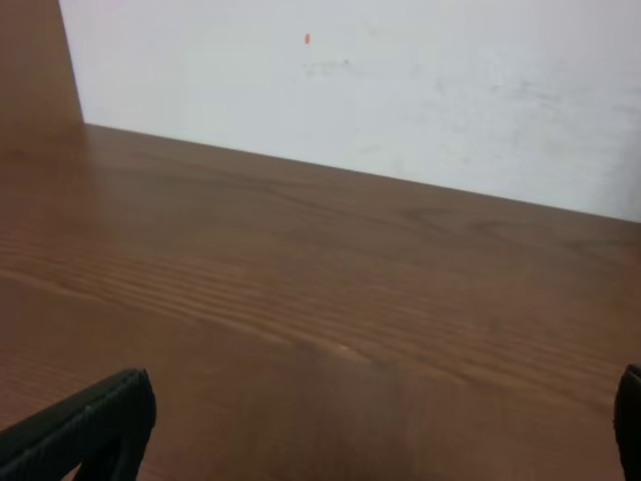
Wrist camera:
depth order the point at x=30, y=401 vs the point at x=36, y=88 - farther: the point at x=36, y=88
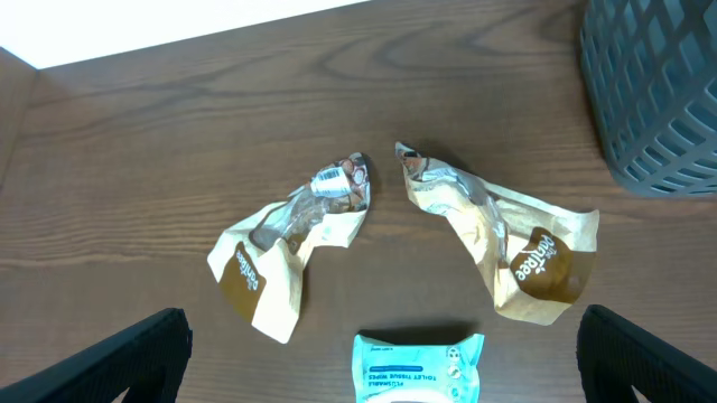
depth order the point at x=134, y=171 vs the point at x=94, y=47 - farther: the point at x=94, y=47
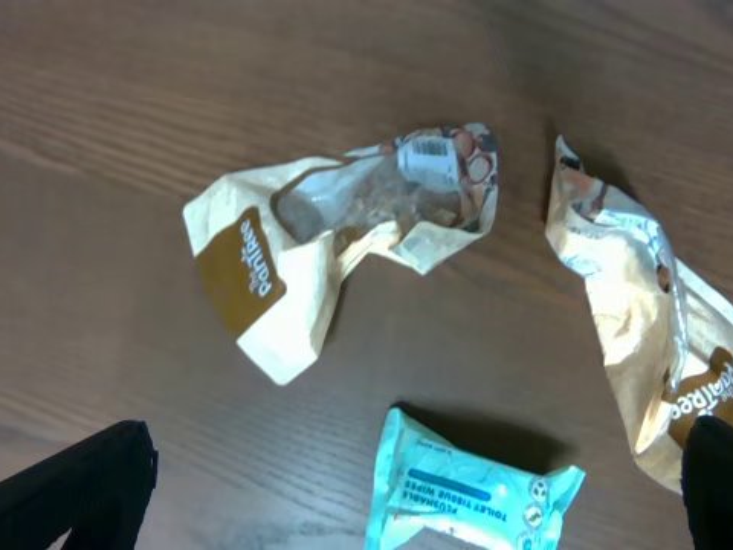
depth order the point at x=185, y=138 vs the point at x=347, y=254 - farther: the point at x=185, y=138
